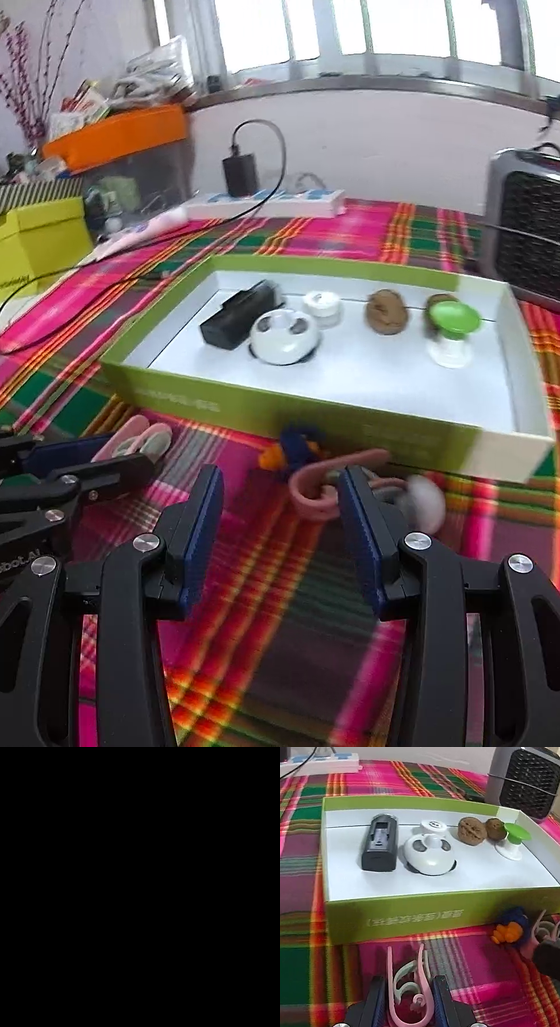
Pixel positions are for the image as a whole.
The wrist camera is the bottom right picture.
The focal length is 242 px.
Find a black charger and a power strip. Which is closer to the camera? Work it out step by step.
Black charger: at (379, 847), depth: about 17.7 cm
Power strip: at (305, 763), depth: about 32.7 cm
Depths: 17.7 < 32.7
Closer to the camera: black charger
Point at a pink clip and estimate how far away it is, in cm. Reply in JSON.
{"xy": [407, 1020], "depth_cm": 11.8}
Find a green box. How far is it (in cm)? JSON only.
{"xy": [446, 906], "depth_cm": 13.9}
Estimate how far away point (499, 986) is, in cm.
14.1
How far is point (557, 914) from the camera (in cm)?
19.4
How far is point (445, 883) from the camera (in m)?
0.19
